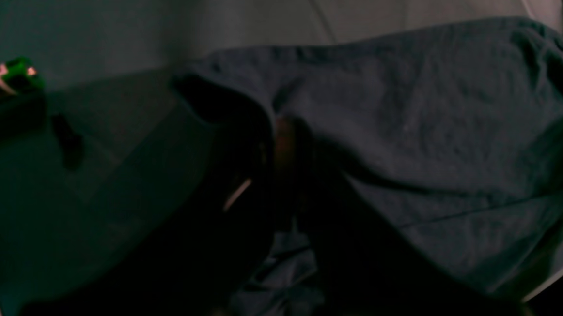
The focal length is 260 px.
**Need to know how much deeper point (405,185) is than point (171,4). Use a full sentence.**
Relative to the camera, point (405,185) is deeper than point (171,4) by 61 mm.

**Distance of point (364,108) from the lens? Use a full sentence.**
The distance from the camera to point (364,108) is 176 mm.

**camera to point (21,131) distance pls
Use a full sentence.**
The estimated depth of point (21,131) from the camera is 118 mm.

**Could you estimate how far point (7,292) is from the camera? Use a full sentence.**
In camera coordinates, point (7,292) has a depth of 124 mm.

